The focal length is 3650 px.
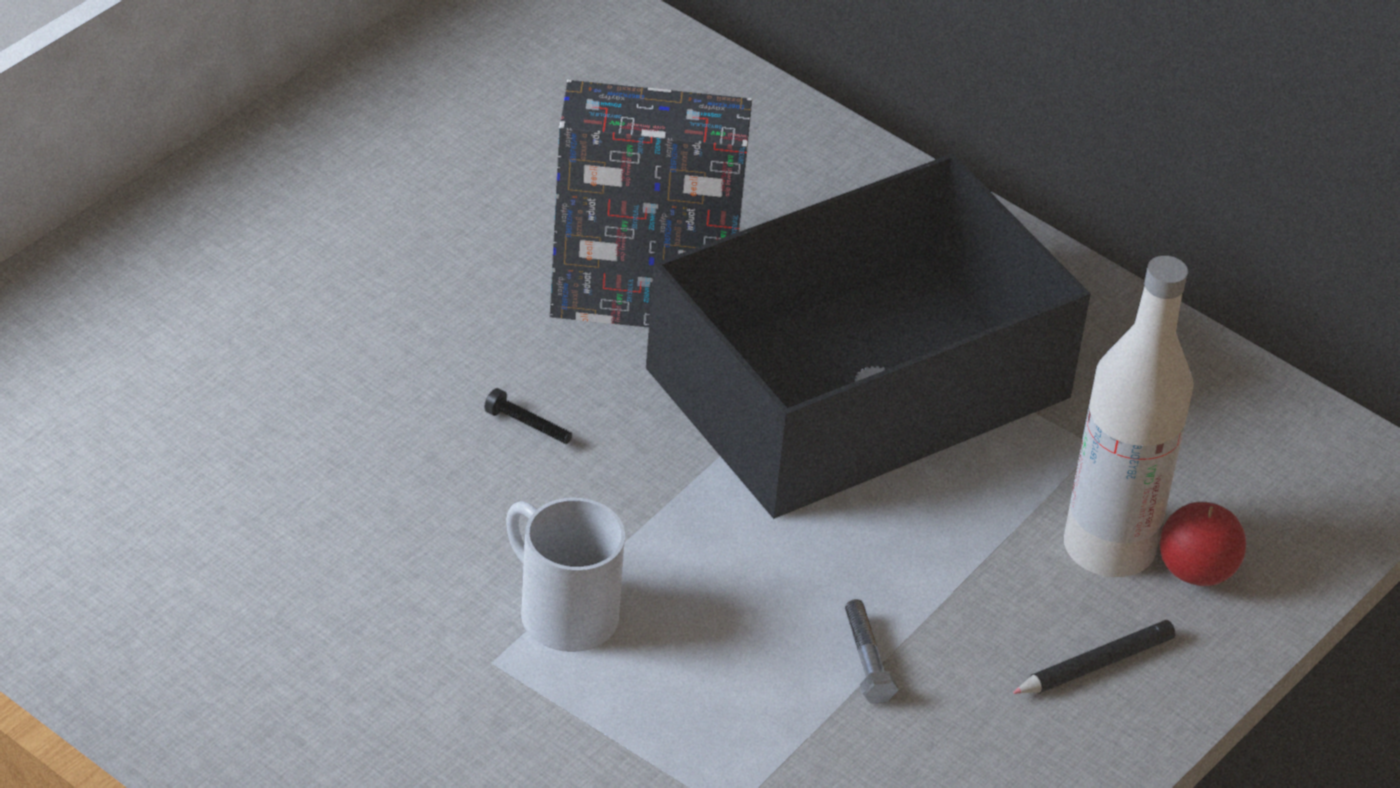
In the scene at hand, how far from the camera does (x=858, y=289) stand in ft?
10.367

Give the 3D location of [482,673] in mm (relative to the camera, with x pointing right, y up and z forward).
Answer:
(-168, -216, 2820)

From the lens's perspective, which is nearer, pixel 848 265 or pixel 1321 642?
pixel 1321 642

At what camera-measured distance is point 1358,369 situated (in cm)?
323.4

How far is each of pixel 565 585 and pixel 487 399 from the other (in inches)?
10.71

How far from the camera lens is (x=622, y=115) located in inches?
117.39

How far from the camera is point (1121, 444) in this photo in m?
2.838

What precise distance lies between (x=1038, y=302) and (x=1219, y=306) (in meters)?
0.304

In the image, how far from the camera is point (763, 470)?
2.944m

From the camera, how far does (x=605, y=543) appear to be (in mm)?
2848

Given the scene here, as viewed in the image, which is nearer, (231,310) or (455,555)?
(455,555)

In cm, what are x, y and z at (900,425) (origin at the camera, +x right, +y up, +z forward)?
(16.3, -2.6, 297.2)

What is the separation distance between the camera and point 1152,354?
2.792 meters

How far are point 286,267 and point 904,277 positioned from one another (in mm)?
535

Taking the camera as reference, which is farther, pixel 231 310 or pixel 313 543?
pixel 231 310

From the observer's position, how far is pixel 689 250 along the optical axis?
3.006 m

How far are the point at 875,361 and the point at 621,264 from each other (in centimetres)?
23.2
